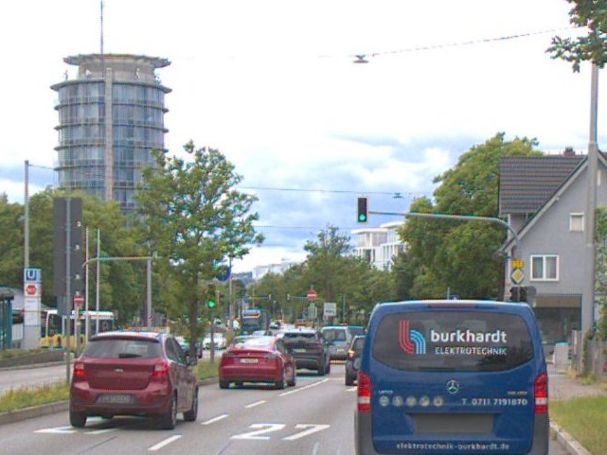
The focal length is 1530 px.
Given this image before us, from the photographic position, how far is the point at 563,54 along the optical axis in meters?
18.1

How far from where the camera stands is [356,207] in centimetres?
5646

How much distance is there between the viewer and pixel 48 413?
90.5ft

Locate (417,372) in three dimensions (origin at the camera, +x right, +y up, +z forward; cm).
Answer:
(102, -125, 1374)

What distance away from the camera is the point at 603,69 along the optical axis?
18.0 metres

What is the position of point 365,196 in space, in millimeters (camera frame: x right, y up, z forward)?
(2314, 1081, 56704)

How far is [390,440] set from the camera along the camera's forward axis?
13.7 metres

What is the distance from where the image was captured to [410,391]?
13.7m

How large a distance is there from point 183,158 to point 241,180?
7.51ft

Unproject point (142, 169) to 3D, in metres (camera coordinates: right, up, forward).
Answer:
(-5.31, 1.80, 51.11)

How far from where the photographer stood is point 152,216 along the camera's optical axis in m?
51.8

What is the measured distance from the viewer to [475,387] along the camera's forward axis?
13.7 meters

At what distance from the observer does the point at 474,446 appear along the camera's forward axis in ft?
44.8
